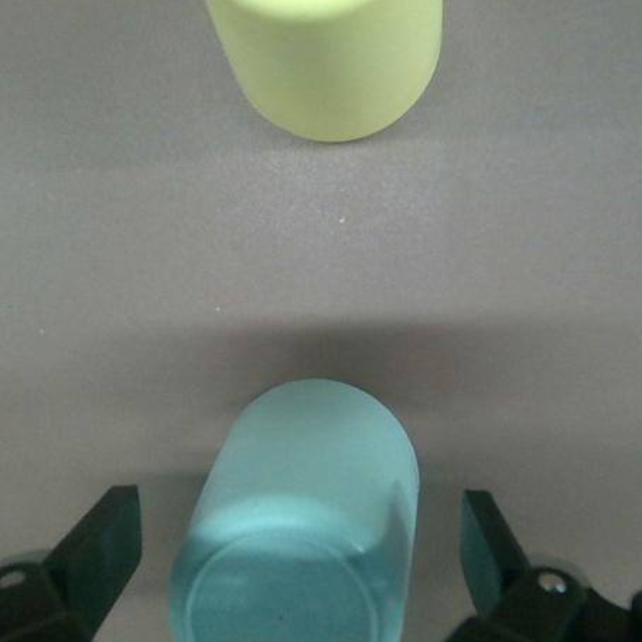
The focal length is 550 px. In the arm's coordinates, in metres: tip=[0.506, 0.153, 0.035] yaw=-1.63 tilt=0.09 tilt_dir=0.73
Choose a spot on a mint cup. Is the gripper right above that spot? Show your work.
Mint cup: at (300, 516)
Spot straight below the gripper: (306, 504)
Gap right in the picture ≈ 0.004 m
Gap up in the picture ≈ 0.014 m (as if seen from straight overhead; perspective puts the point's pixel below the landing spot)
Picture right, in the arm's axes = (cos(yaw), sin(yaw)) = (cos(-1.63), sin(-1.63)) = (-0.059, -0.998)
Picture up, in the arm's axes = (-sin(yaw), cos(yaw)) = (0.998, -0.059)
Move = gap right × picture right + gap up × picture up = 0.004 × (-0.059, -0.998) + 0.014 × (0.998, -0.059) = (0.014, -0.005) m
Target = tip + move = (0.506, 0.153) + (0.014, -0.005) = (0.520, 0.148) m
Length of the move = √(0.014² + (-0.005)²) = 0.015 m
Lined up (within 0.02 m)? 0.015 < 0.02, so yes
